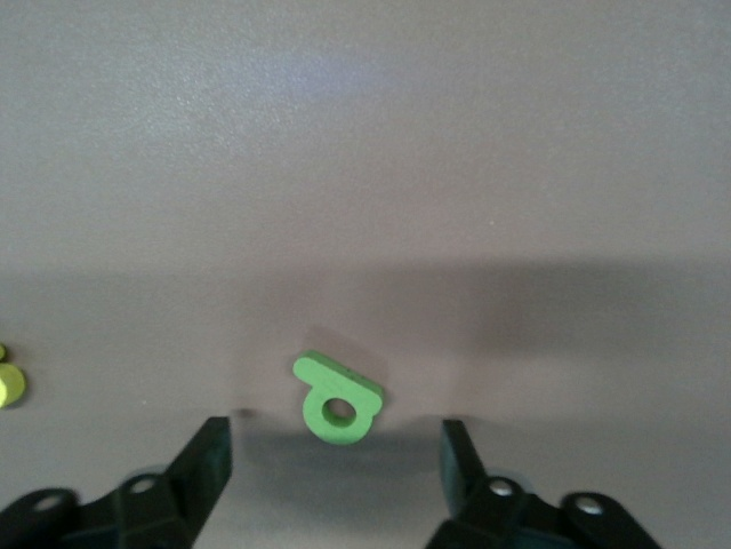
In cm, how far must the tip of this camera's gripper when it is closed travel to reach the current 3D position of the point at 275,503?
3.6

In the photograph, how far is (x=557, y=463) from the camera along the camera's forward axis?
0.155 metres

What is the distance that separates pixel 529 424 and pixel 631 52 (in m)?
0.122

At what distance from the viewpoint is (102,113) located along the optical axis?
143 millimetres

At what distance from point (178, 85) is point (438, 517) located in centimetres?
17.4

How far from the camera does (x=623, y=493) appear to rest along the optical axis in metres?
0.155

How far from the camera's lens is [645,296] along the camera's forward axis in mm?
142

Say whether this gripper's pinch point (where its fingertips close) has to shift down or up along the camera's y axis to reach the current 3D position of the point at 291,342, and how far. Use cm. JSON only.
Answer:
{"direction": "up", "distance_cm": 3.7}

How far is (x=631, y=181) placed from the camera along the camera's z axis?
136mm

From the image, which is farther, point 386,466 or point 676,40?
point 386,466

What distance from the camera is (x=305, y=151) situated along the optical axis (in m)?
0.141

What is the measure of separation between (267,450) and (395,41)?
0.475 feet

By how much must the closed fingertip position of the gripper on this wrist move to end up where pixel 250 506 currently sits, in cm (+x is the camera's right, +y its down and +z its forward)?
(-3.4, 2.8, 0.3)

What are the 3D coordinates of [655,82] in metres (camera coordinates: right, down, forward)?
(0.085, -0.057, 0.130)

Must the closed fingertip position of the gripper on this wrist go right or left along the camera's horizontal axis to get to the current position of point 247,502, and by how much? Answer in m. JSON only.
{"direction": "left", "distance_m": 0.035}

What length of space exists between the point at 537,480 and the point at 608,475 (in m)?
0.025

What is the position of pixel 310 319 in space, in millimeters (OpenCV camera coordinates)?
(-20, 15, 151)

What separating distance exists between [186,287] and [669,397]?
0.553 ft

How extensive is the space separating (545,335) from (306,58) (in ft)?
0.383

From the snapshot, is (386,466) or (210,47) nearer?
(210,47)

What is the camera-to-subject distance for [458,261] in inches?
5.66

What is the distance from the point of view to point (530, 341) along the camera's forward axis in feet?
0.483

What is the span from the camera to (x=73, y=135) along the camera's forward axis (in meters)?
0.145

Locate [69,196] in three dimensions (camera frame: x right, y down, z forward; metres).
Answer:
(-0.102, -0.027, 0.149)
